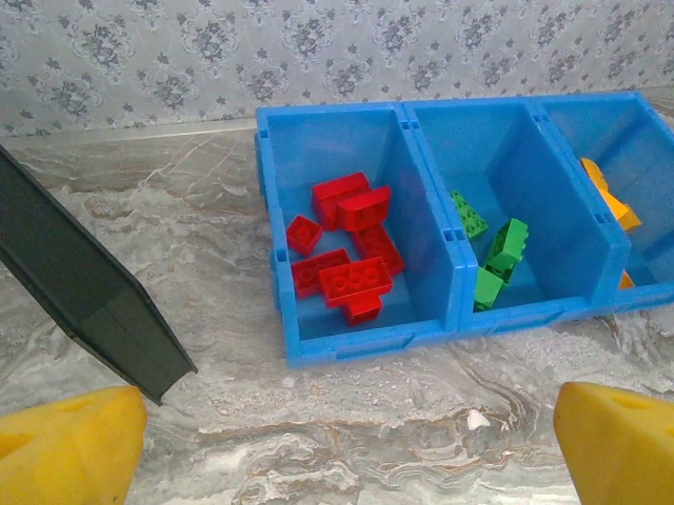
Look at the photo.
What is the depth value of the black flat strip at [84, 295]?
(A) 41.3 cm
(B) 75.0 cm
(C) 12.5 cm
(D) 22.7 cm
D
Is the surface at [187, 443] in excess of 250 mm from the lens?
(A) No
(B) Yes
B
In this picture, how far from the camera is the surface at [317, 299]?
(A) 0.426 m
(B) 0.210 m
A
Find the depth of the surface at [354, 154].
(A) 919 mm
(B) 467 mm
B
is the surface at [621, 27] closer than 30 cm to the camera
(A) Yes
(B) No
B
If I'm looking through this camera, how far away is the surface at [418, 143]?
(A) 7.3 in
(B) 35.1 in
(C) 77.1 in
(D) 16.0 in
D
